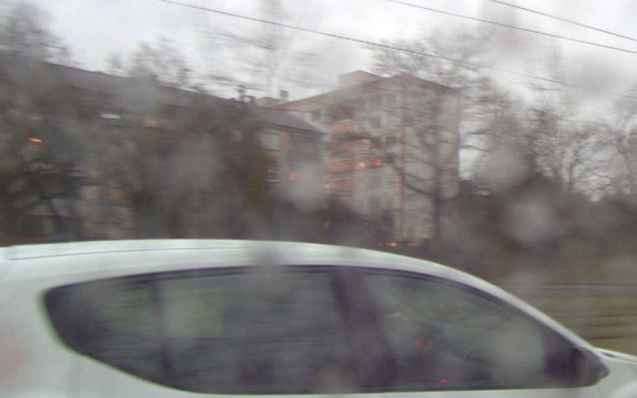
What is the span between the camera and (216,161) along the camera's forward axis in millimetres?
33988

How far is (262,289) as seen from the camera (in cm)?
217

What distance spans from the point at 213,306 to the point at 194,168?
3502 centimetres

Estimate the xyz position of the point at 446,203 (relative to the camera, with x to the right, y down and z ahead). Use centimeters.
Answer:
(746, 23, 3735)

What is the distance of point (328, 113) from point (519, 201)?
2293 cm

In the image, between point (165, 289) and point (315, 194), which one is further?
point (315, 194)

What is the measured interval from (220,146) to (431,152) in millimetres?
11349

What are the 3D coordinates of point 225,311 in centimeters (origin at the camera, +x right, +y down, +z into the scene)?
(-30, 35, 215)

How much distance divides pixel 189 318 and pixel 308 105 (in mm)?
14397

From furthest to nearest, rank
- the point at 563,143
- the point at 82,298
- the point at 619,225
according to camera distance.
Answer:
the point at 619,225 > the point at 563,143 > the point at 82,298

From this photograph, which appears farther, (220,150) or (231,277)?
(220,150)

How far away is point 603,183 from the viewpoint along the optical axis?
1628 inches

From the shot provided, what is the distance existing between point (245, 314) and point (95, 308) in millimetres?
448

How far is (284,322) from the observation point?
223 centimetres

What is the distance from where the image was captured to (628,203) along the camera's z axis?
38.7m

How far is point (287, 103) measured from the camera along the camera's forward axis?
15.9 meters

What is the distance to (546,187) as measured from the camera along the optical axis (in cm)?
3997

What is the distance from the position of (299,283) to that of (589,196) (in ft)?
130

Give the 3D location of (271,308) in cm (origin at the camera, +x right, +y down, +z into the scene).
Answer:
(-15, 35, 215)

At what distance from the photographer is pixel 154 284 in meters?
2.07

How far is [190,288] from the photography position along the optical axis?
213cm

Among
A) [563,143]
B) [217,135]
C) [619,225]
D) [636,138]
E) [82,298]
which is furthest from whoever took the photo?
[636,138]
